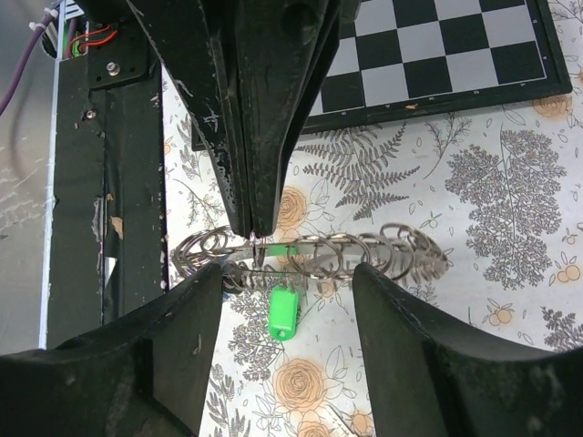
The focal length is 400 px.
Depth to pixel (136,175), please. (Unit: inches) 15.3
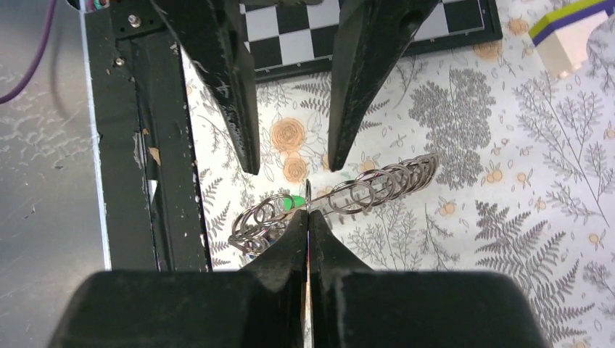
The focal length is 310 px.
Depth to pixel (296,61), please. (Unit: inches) 13.6
